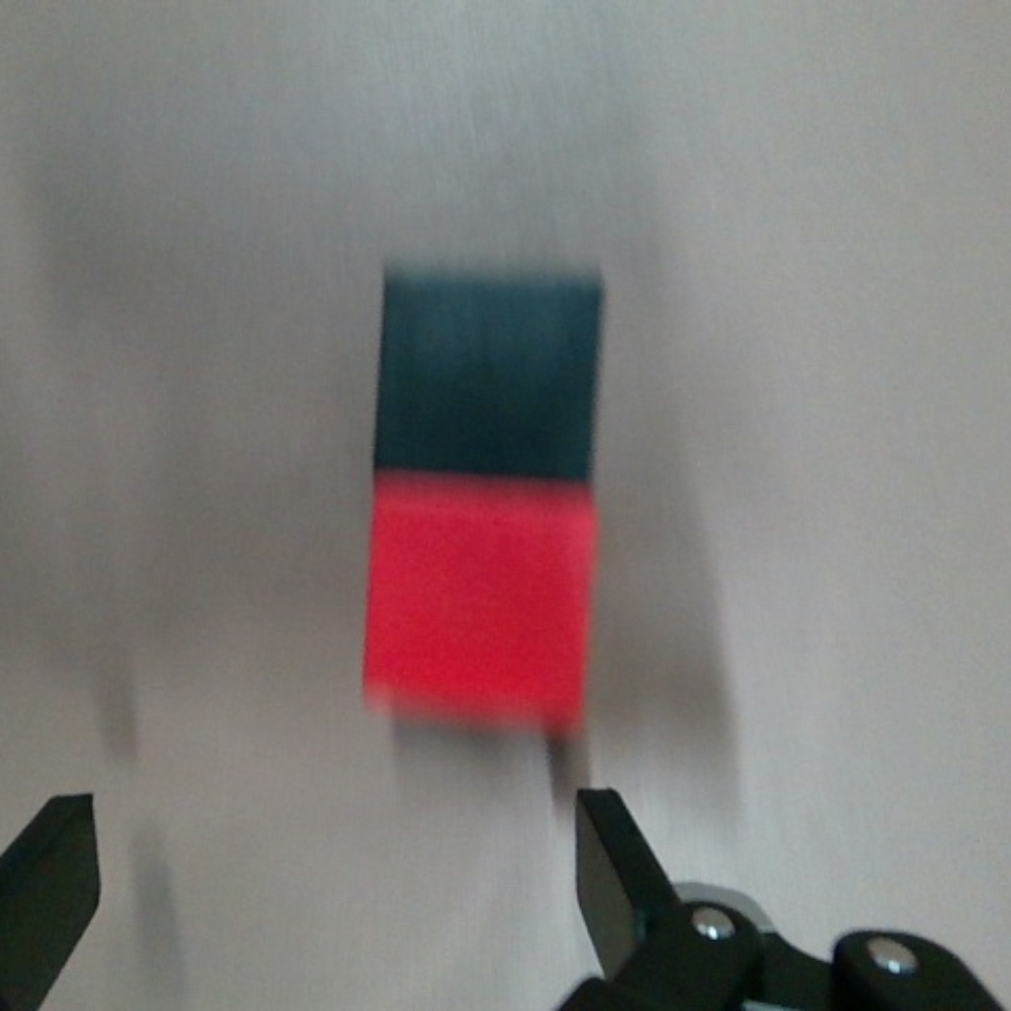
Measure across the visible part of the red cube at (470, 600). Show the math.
Actual size ≈ 3.4 cm
Endpoints: (369, 594), (587, 609)
Apparent size = √((587 − 369)² + (609 − 594)²) = 219 px
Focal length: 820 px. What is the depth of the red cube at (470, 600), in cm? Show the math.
Distance from the camera = focal length × actual size / apparent size = 820 × 3.4 / 219 = 12.7 cm
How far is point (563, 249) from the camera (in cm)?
16.0
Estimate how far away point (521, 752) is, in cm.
16.5
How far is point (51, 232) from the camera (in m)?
0.178
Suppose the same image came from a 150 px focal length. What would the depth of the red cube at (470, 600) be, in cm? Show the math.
Distance from the camera = focal length × actual size / apparent size = 150 × 3.4 / 219 = 2.3 cm
